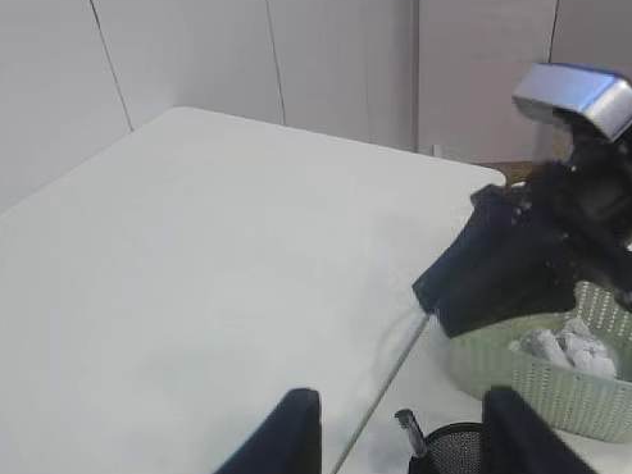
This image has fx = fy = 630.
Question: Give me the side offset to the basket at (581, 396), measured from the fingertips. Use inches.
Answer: right by 5.9

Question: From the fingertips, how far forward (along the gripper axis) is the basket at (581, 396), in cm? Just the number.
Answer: 33.5

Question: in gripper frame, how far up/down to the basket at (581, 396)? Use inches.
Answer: down by 8.1

